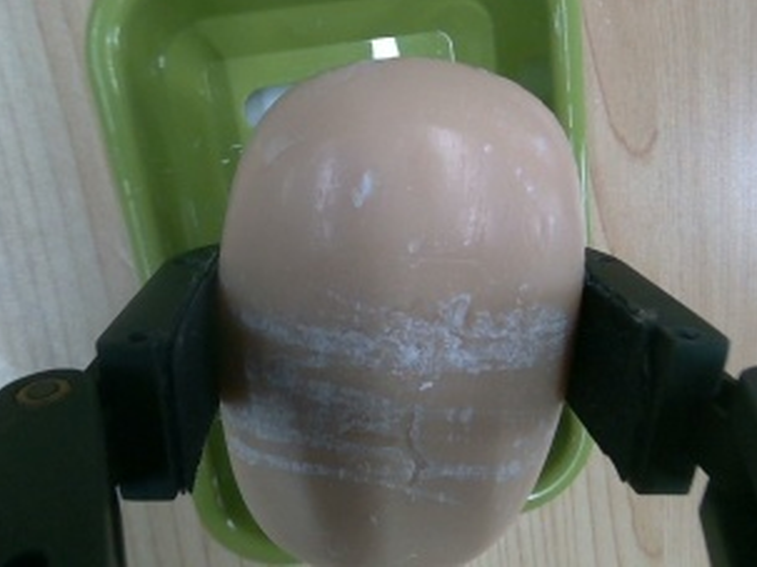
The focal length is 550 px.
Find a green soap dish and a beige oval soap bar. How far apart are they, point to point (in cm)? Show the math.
Green soap dish: at (208, 36), depth ≈ 11.1 cm
Beige oval soap bar: at (403, 243), depth ≈ 6.4 cm
Offset across the image ≈ 5.7 cm
Depth offset = 11.1 − 6.4 = 4.7 cm
Distance = √(offset across the image² + depth offset²) = √(5.7² + 4.7²) = 7.4 cm
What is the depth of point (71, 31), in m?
0.123
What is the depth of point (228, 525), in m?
0.112
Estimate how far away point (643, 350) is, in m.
0.070
